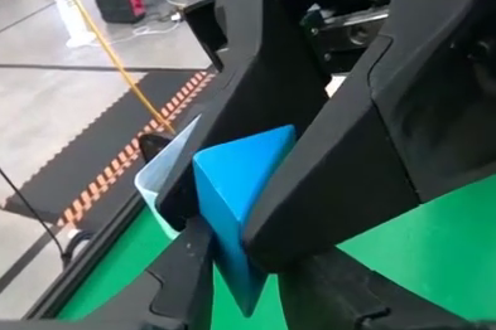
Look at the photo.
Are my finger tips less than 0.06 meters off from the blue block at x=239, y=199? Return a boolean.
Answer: true
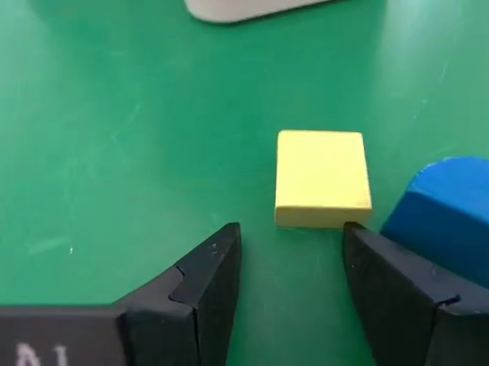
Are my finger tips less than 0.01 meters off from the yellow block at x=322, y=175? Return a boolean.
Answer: false
